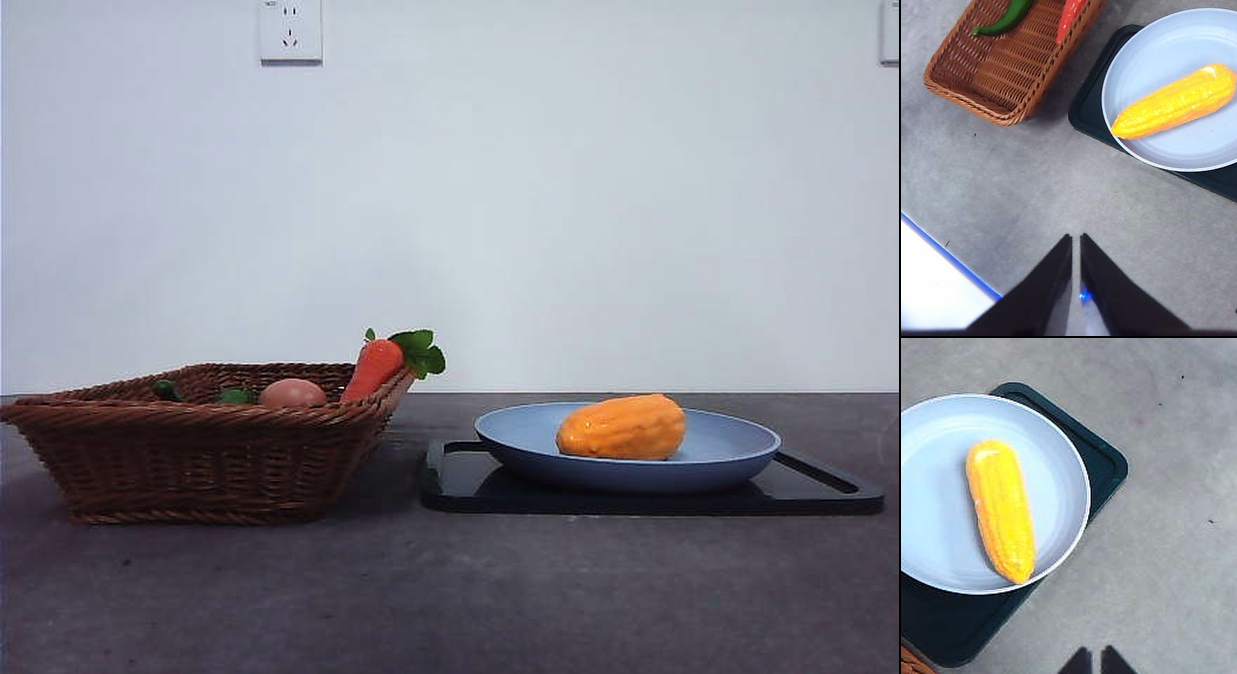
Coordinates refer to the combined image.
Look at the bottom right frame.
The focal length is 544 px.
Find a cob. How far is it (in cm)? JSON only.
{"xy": [1001, 510], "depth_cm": 46.8}
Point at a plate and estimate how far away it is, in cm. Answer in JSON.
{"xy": [914, 499], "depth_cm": 49.8}
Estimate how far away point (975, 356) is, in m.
0.594
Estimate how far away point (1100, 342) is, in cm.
64.1
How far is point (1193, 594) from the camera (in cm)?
51.7
